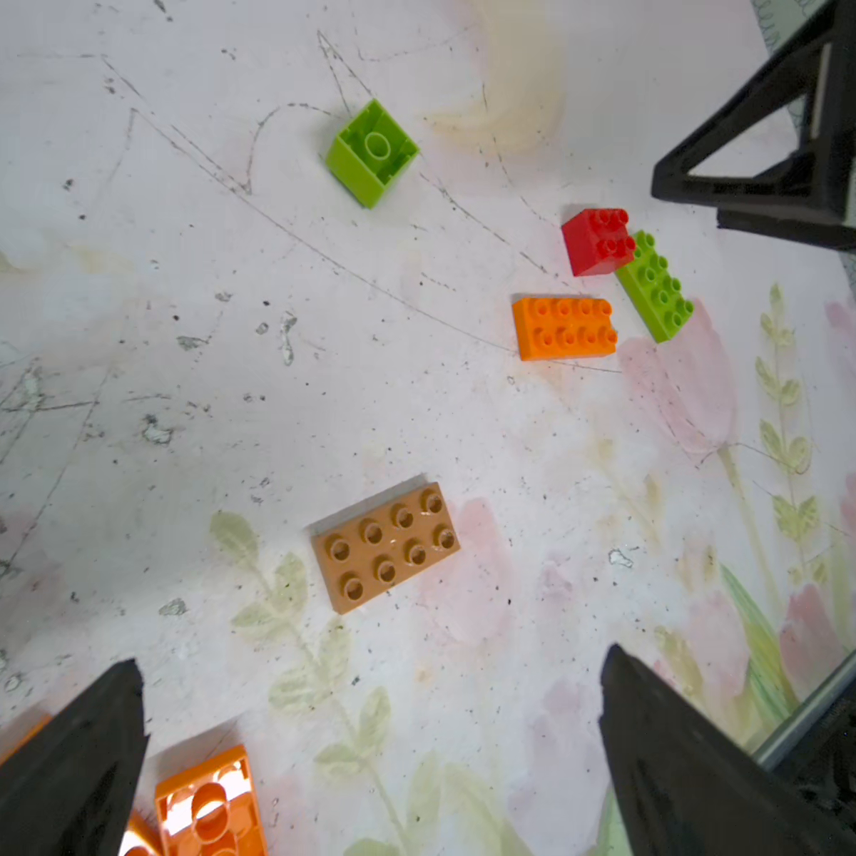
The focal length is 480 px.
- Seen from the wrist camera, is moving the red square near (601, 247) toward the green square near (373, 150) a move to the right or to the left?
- Left
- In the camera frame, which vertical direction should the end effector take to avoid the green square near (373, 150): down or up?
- Down
